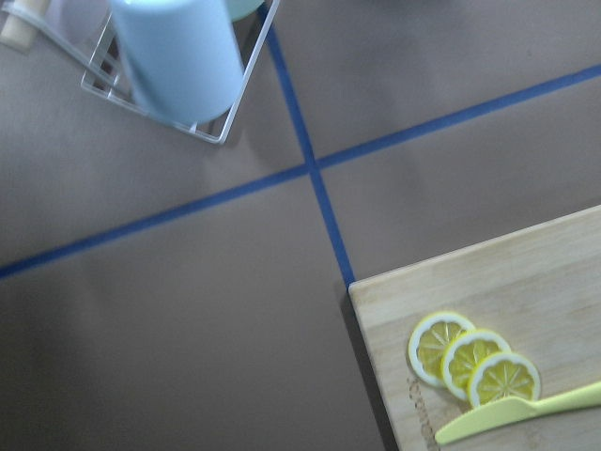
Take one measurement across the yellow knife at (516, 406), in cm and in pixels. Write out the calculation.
Actual size ≈ 1.9 cm
Opposite edges: (514, 397), (520, 420)
Size in pixels = sqrt((520 - 514)^2 + (420 - 397)^2) = 24 px
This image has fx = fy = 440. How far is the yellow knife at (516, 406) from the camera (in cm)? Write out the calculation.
Distance = focal length * actual size / size in pixels = 440 * 1.9 / 24 = 34.8 cm
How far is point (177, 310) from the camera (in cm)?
37.4
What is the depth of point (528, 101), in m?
0.369
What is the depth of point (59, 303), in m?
0.378
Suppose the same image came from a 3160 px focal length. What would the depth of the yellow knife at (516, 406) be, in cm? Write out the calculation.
Distance = focal length * actual size / size in pixels = 3160 * 1.9 / 24 = 250.2 cm
